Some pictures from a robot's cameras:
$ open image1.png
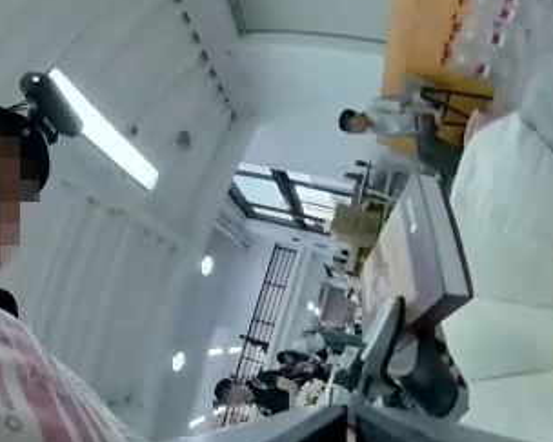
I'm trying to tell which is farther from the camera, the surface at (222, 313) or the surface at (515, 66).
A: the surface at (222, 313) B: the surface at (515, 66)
A: the surface at (222, 313)
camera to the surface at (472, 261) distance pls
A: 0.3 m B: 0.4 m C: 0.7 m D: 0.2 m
B: 0.4 m
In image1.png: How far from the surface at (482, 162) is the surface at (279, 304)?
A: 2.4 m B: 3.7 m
B: 3.7 m
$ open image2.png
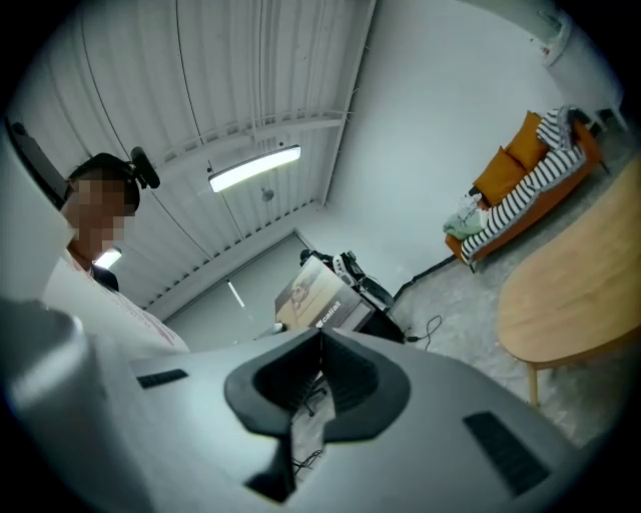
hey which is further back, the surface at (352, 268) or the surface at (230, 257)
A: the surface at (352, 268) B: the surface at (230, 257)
B: the surface at (230, 257)
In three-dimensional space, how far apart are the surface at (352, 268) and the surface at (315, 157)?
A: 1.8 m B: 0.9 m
A: 1.8 m
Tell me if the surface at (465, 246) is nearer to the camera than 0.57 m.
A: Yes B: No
B: No
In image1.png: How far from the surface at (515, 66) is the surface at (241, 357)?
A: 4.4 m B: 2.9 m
A: 4.4 m
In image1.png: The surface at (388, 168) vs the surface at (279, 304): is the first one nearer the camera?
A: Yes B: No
A: Yes
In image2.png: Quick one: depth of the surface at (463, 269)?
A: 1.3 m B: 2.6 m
A: 1.3 m
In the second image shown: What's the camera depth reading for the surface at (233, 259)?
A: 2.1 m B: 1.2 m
A: 2.1 m
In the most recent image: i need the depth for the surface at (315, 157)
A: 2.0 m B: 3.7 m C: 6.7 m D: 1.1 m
A: 2.0 m
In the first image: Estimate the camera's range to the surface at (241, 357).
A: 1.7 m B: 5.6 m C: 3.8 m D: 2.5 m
C: 3.8 m
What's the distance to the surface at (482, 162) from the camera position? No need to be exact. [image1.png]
0.4 m
